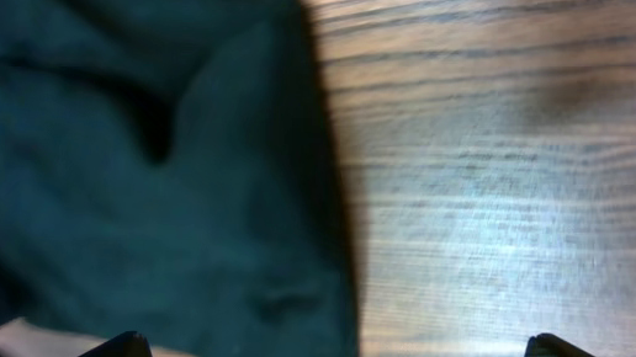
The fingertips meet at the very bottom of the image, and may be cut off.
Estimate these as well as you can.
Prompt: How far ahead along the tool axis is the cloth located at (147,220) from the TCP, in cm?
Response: ~9.6 cm.

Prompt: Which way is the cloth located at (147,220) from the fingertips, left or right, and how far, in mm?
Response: 90 mm to the left.

